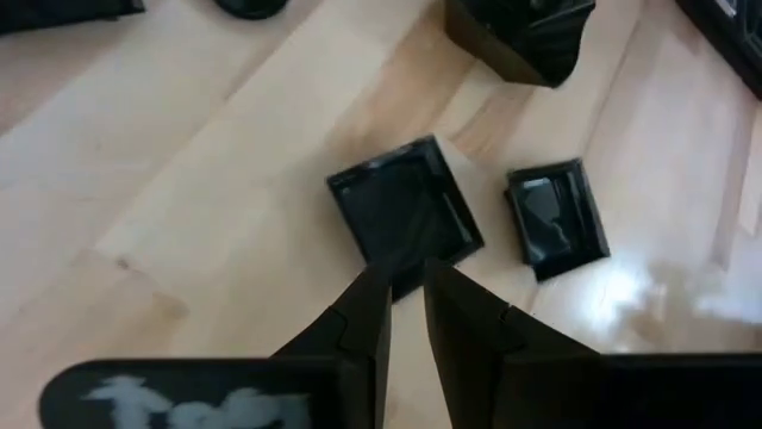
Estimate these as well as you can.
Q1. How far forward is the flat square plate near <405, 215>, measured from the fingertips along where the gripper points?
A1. 7.8 cm.

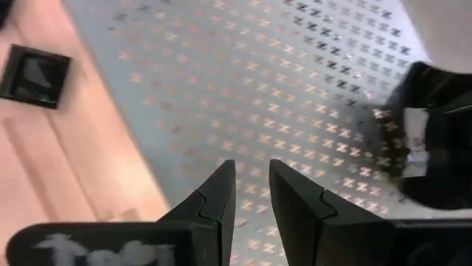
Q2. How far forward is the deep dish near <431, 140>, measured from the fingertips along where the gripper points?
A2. 4.0 cm.

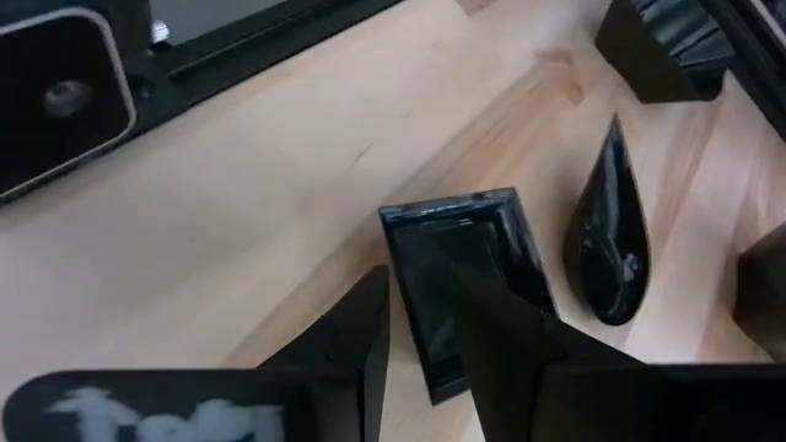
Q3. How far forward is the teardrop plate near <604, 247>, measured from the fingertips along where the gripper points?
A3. 6.4 cm.

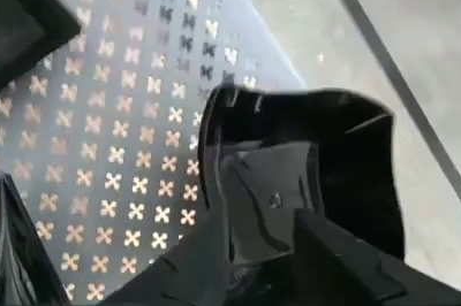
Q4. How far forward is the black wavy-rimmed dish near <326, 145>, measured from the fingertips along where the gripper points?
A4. 7.3 cm.

